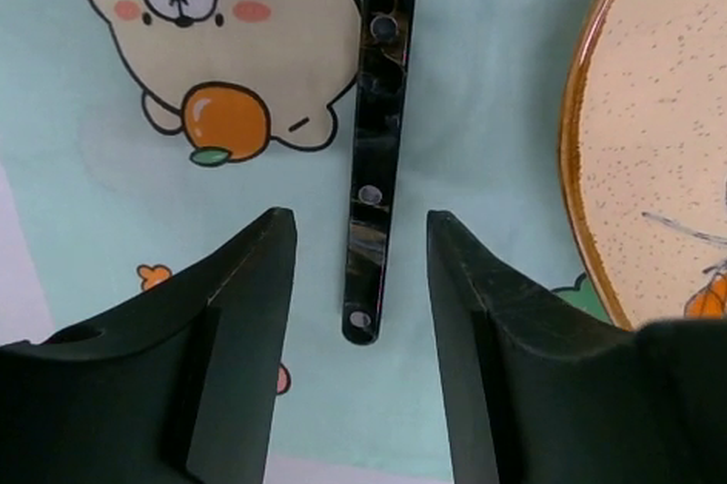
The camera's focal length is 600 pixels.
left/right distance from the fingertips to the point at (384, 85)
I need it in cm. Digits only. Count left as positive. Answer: -0.7
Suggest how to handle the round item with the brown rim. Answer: Gently, keeping it level
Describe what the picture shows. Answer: A dark gripper reaches toward a narrow, glossy black strip with round spots, lying on a pastel cartoon-print surface beside a speckled, brown-rimmed plate.
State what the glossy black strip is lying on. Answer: A pastel surface with cartoon prints
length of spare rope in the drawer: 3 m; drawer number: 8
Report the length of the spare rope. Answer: 3 m
